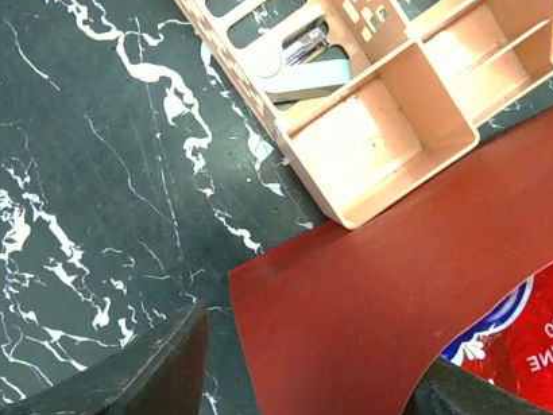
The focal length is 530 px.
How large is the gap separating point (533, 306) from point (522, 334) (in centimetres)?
1.5

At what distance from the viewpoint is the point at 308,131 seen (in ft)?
1.172

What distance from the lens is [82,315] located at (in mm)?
360

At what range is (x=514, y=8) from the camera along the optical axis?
32.1 cm

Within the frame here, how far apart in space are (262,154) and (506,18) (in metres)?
0.176

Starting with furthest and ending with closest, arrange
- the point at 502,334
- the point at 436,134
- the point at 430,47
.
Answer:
the point at 430,47 → the point at 436,134 → the point at 502,334

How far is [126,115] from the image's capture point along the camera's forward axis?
1.164ft

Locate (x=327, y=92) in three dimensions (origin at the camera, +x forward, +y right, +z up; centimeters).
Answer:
(34.0, 3.2, 7.2)

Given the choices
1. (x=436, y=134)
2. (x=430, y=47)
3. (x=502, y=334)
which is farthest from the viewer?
(x=430, y=47)

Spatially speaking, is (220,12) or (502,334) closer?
(502,334)

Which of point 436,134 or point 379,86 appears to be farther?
point 379,86

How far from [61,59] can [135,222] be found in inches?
4.52

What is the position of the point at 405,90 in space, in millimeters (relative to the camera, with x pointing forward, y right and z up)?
(330, 79, 71)

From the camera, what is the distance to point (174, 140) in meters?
0.357

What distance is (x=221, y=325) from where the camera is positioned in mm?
364

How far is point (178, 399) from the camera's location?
11.1cm

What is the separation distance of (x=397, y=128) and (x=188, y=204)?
0.149 m

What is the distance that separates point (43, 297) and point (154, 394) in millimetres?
301

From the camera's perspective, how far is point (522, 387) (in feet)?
0.794

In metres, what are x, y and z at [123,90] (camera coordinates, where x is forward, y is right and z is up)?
(0.354, -0.100, 0.076)

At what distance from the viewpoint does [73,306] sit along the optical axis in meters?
0.360

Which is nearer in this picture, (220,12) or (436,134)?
(436,134)

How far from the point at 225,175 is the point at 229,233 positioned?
3.9 centimetres
